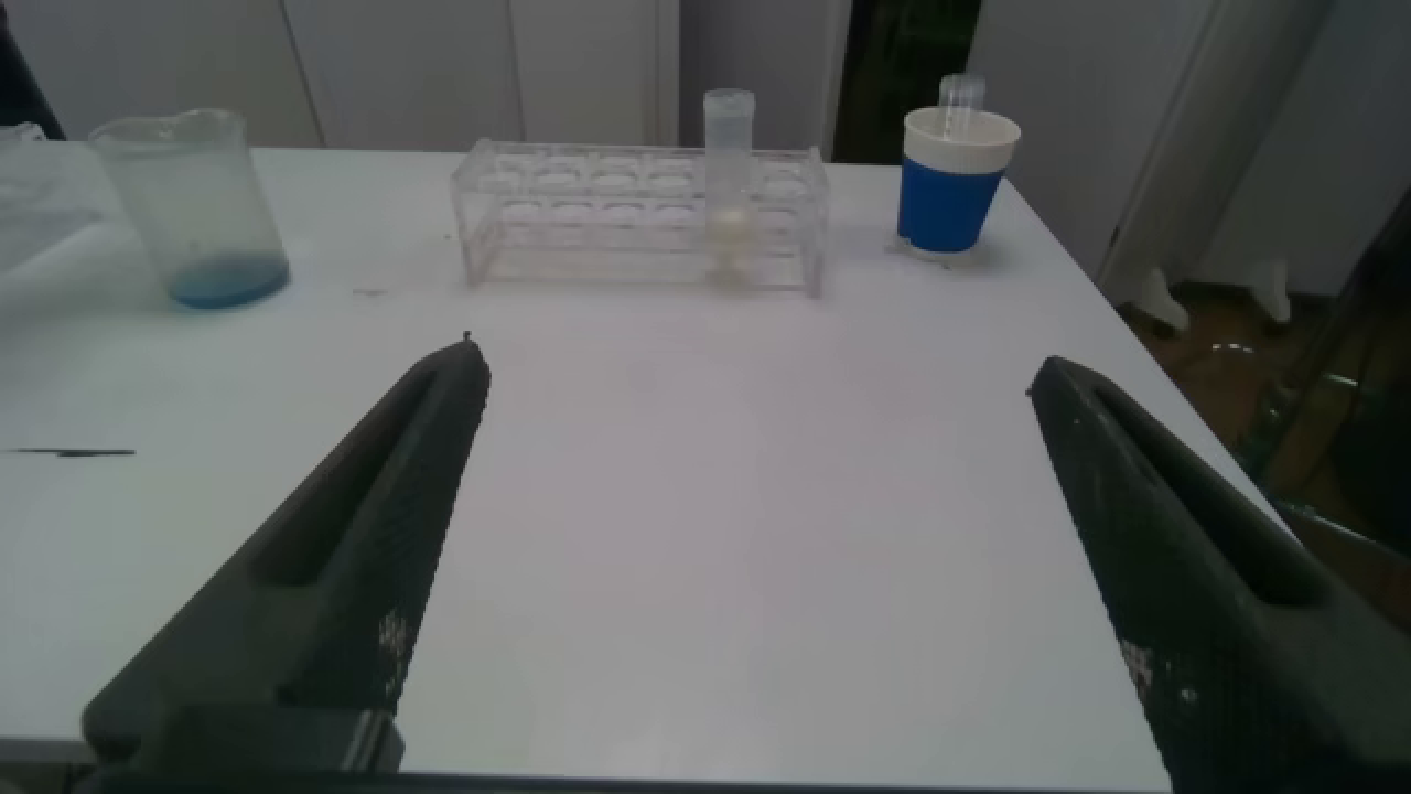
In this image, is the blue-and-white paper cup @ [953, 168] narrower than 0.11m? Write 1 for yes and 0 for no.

1

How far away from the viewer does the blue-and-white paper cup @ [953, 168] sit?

around 47.8cm

